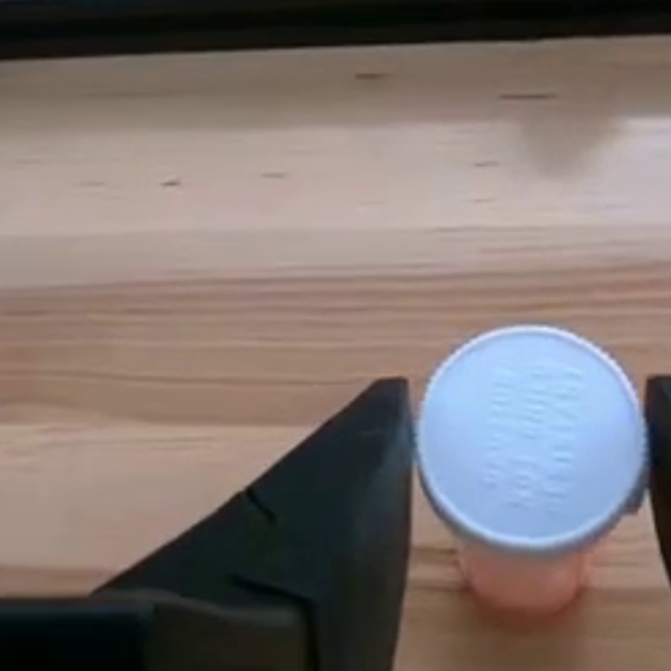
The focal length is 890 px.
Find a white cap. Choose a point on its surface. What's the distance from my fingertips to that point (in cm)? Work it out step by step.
Where the fingertips would meet: pixel (545, 411), depth ≈ 10.9 cm
White cap: pixel (530, 418), depth ≈ 9.8 cm
Ahead = object depth − fingertip depth = 9.8 − 10.9 = -1.1 cm
Right of the fingertips ≈ -0.3 cm
Down from the fingertips ≈ -0.1 cm
Distance = √(ahead² + right² + down²) = √((-1.1)² + (-0.3)² + (-0.1)²) = 1.1 cm
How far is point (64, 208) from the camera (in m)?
0.200
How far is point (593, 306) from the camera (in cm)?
17.7
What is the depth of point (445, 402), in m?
0.101
